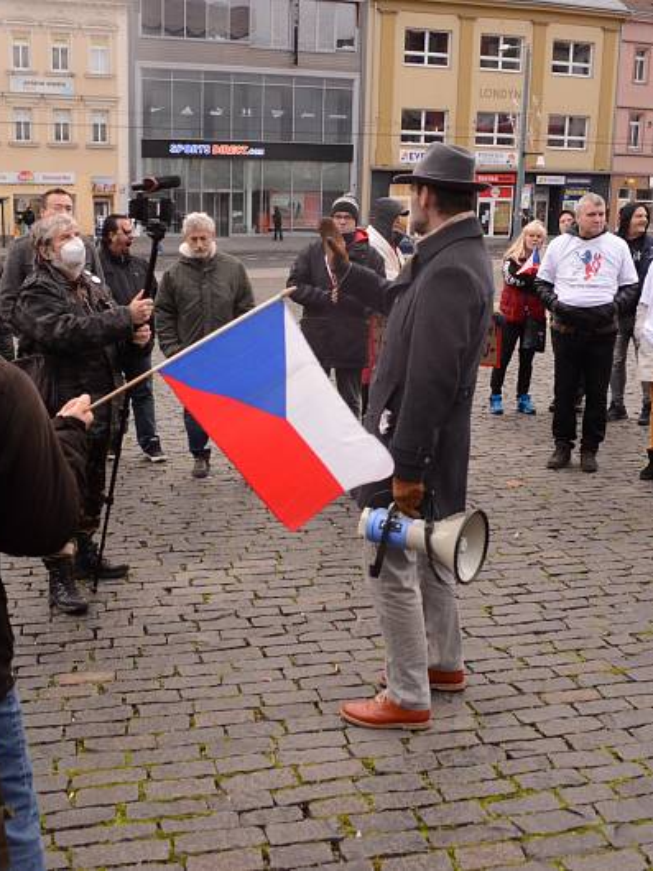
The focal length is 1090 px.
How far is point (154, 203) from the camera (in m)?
5.355
